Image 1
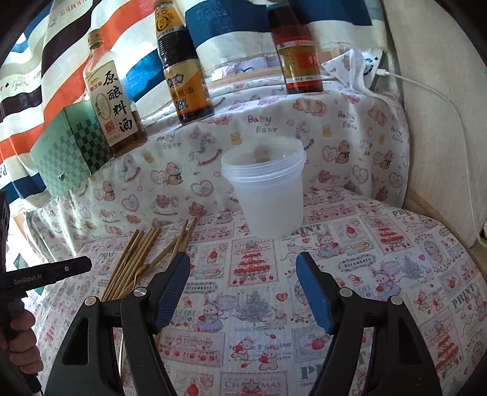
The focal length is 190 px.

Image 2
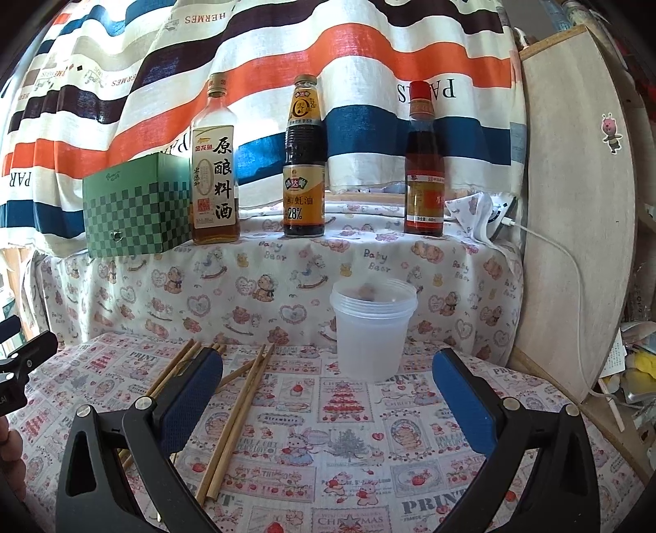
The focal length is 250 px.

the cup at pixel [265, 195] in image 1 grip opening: 7.5 centimetres
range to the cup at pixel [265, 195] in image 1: 18.2 centimetres
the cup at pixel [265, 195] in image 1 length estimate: 13.7 centimetres
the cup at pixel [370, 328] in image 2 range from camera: 23.8 centimetres
